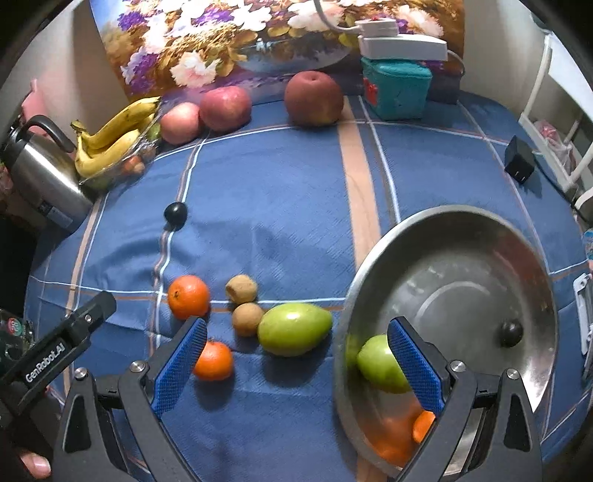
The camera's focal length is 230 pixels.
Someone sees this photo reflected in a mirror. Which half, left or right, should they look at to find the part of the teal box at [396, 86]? left
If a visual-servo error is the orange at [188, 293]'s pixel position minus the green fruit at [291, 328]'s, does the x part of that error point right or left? left
